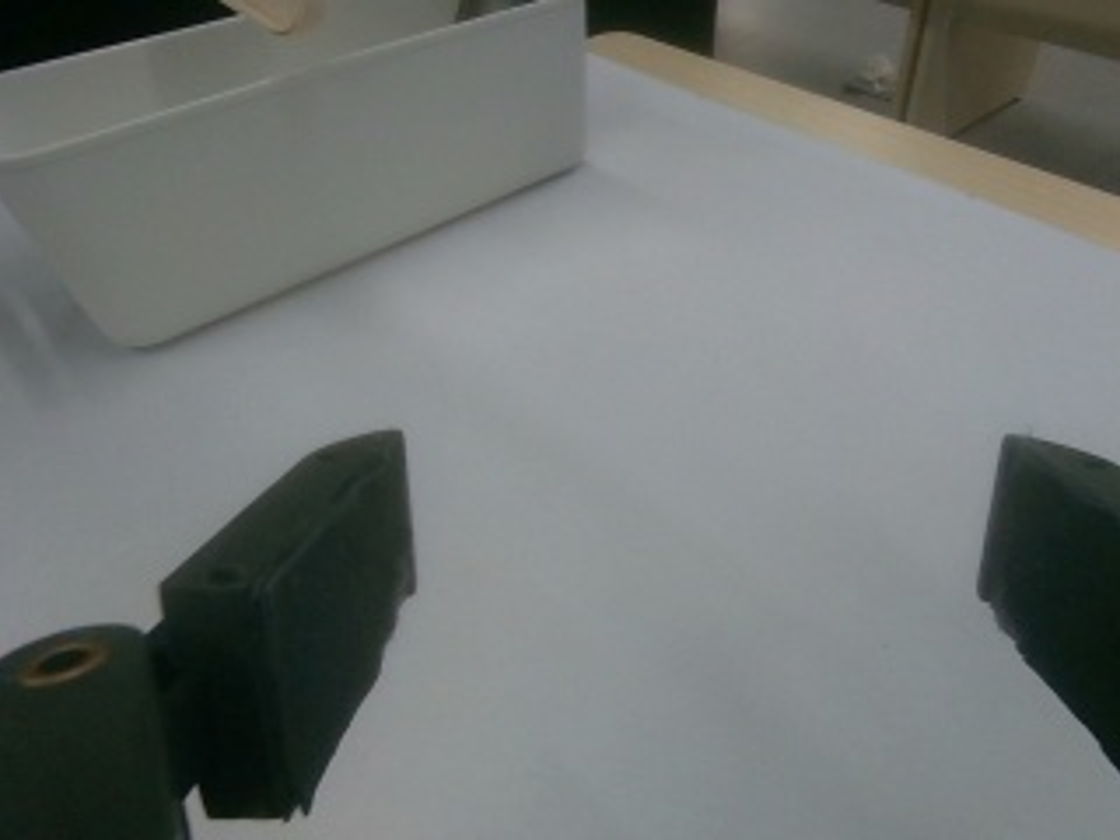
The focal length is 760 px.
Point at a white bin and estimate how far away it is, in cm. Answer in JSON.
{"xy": [264, 159], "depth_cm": 31.6}
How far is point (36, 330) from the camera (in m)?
0.340
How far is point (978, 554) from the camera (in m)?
0.242
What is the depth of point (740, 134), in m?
0.459
